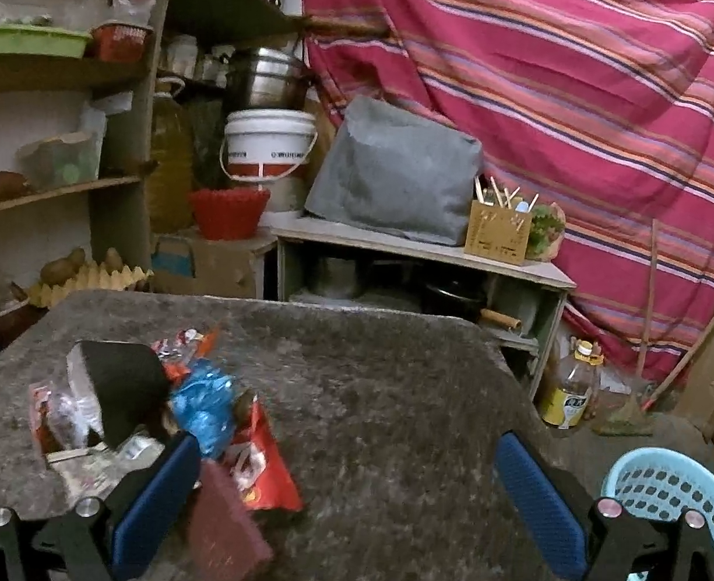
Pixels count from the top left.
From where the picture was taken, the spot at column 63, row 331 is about 39.8 cm away.
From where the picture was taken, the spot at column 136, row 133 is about 74.0 cm away.
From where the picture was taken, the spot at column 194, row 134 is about 102.9 cm away.
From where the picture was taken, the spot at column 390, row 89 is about 102.6 cm away.
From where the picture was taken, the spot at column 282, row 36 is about 109.5 cm away.
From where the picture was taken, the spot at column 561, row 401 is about 98.0 cm away.
